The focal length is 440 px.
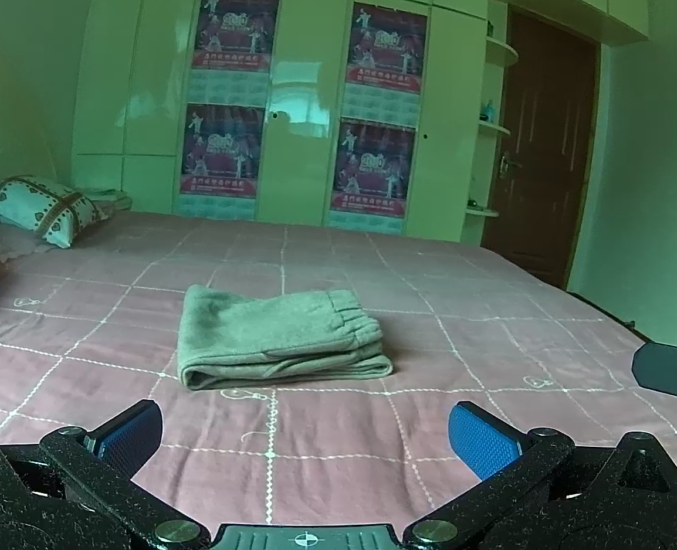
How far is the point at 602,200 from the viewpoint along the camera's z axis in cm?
281.8

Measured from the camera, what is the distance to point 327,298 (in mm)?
726

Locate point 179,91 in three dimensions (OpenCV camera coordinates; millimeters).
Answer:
(-760, -911, 1923)

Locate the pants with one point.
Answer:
[281, 336]

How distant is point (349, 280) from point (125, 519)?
0.962m

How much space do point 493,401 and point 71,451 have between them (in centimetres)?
58.1

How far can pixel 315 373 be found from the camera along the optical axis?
59.1 cm

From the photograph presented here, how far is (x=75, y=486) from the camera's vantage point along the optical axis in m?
0.065

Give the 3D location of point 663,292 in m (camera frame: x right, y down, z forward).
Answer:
(2.031, 0.072, 2.195)

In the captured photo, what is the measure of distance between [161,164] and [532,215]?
7.883 ft

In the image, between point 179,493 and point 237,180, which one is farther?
point 237,180

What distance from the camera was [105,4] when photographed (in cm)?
170.5

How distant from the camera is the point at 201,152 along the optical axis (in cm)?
203.3

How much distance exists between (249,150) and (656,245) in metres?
2.499

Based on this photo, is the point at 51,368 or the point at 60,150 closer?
the point at 51,368

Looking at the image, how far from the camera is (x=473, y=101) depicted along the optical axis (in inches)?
84.67

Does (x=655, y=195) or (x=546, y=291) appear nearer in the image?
(x=546, y=291)

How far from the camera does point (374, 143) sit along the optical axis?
2.151 meters
